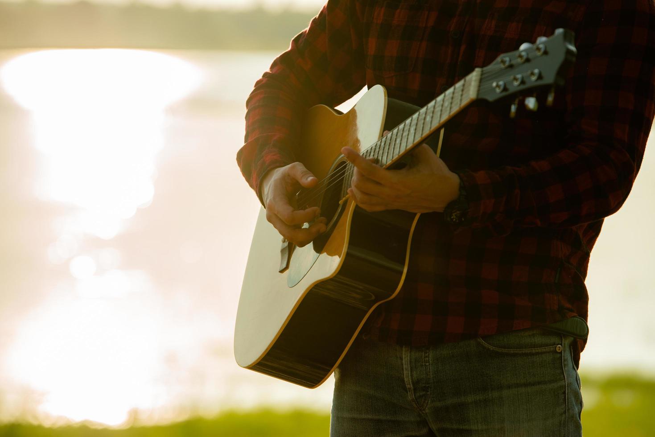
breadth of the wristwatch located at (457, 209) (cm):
4
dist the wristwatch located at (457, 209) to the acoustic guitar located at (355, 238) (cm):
21
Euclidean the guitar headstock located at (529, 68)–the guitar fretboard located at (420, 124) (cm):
21
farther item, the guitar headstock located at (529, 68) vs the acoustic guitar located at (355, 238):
acoustic guitar
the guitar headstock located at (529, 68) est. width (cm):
8
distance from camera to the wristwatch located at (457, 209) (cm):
144
